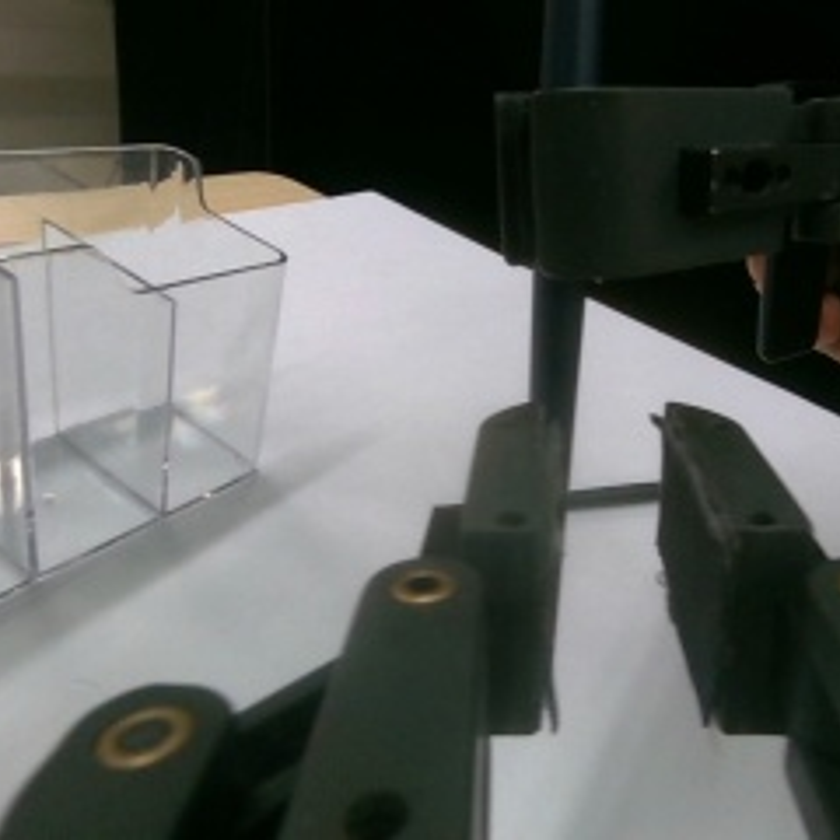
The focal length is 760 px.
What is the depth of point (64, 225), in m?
0.224
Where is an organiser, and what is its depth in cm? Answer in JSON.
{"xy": [33, 306], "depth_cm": 17.0}
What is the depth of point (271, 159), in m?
1.253
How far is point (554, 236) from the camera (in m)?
0.098
